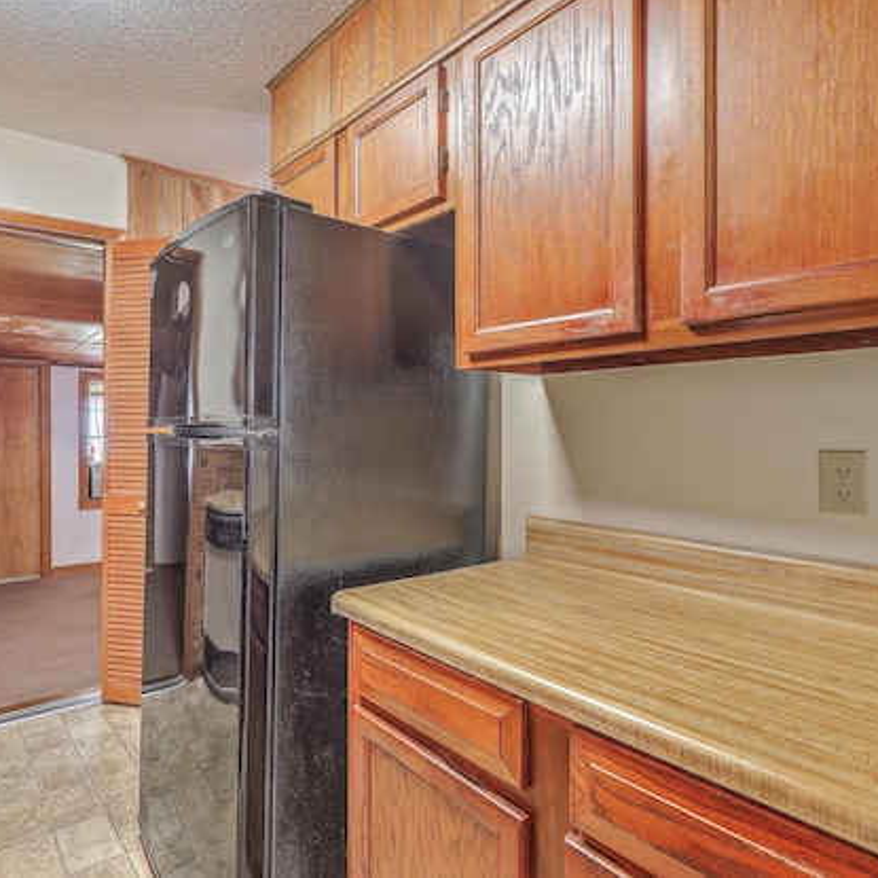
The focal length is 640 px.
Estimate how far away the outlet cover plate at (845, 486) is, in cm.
113.5
